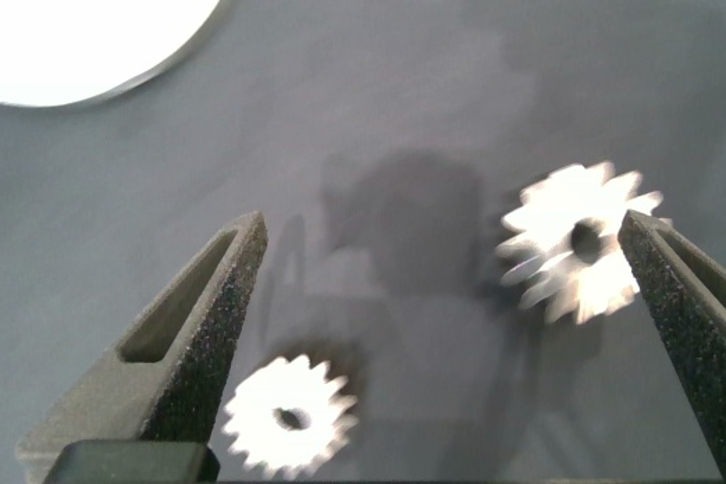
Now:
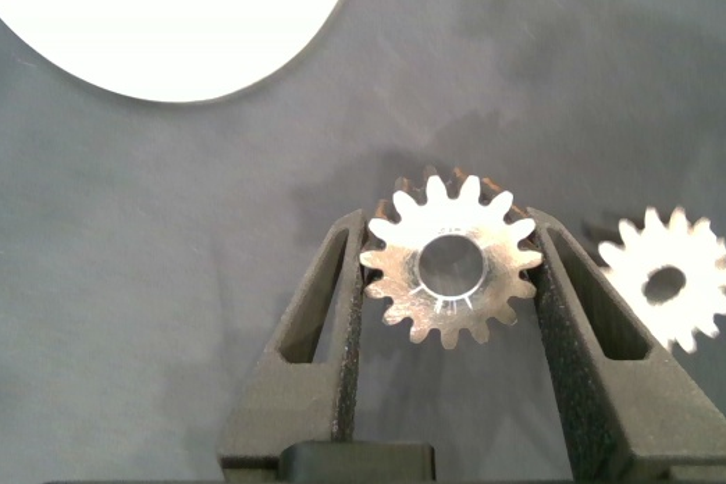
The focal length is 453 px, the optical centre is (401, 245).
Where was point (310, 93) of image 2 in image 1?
[192, 84]
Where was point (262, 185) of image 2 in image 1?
[154, 183]
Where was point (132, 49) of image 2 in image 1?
[2, 54]
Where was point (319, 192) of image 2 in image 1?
[212, 185]
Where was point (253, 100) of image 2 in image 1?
[136, 97]
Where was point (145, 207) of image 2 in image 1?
[40, 216]
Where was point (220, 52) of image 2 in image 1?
[92, 49]
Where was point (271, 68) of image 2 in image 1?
[146, 61]
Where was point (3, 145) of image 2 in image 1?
out of view
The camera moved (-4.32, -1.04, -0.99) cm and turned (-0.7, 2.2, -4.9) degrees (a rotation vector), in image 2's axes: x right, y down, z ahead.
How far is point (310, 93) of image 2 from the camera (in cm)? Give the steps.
Match in image 1: (192, 84)
Lens distortion: small
Corrected for the turn = (192, 84) rotated by (0.7, -2.2, 4.9) degrees = (185, 56)
Disparity in x = 185 - 310 = -125 px
Pixels from centre = 185 - 401 = -216 px
Depth = (focal length · move right - pixels from centre · move ahead) / disparity = (453 · (-4.32) - (-216) · (-0.99)) / (-125) = (-1956.96 - 213.84) / (-125) = -2170.8 / (-125) = 17.4 cm
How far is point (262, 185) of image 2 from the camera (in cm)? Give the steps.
Match in image 1: (154, 183)
Lens distortion: small
Corrected for the turn = (154, 183) rotated by (0.7, -2.2, 4.9) degrees = (137, 154)
Disparity in x = 137 - 262 = -125 px
Pixels from centre = 137 - 401 = -264 px
Depth = (focal length · move right - pixels from centre · move ahead) / disparity = (453 · (-4.32) - (-264) · (-0.99)) / (-125) = (-1956.96 - 261.36) / (-125) = -2218.32 / (-125) = 17.7 cm
